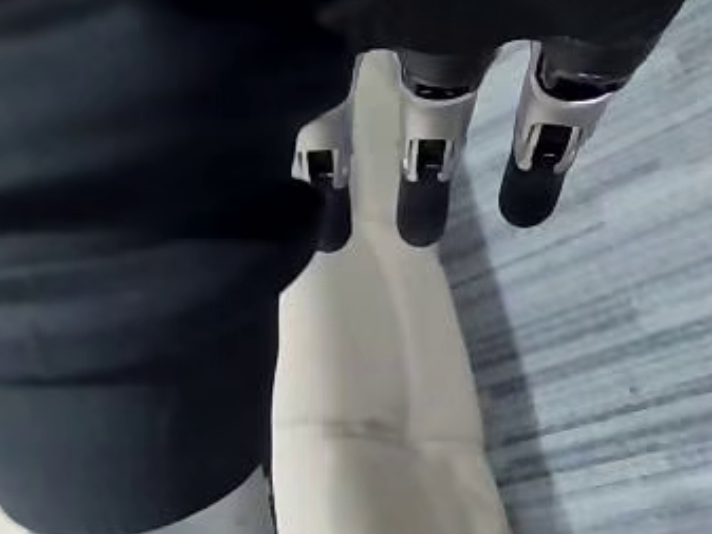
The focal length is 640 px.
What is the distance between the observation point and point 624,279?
63.4 centimetres

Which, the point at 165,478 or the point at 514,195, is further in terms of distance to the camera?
the point at 514,195

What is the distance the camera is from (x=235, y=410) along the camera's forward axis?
0.209 ft

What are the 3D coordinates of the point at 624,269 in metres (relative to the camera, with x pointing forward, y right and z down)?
(0.638, 0.260, 0.005)

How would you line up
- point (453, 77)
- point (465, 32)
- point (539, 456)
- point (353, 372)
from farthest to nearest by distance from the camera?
1. point (539, 456)
2. point (353, 372)
3. point (453, 77)
4. point (465, 32)

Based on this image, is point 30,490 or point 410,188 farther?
point 410,188

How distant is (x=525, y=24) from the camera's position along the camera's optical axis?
0.284 ft

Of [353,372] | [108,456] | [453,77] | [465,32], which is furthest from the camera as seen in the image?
[353,372]

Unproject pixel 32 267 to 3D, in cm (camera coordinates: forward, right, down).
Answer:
(5.4, -2.8, 0.0)

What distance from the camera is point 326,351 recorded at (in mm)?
463

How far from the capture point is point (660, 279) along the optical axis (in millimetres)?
618

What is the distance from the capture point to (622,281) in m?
0.635

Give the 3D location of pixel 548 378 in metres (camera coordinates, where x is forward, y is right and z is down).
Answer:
(0.640, 0.193, 0.114)

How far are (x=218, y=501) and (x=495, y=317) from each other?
649 mm

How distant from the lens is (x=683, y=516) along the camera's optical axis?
0.541 meters

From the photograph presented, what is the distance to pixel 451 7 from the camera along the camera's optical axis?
79 mm

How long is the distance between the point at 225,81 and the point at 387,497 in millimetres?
415

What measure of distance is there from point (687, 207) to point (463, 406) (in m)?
0.279

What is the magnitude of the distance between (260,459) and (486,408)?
62.6 centimetres

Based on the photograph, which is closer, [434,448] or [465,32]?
[465,32]

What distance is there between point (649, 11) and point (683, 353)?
570 mm

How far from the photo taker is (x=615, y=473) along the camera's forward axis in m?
0.578

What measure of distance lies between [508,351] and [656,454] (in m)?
0.171
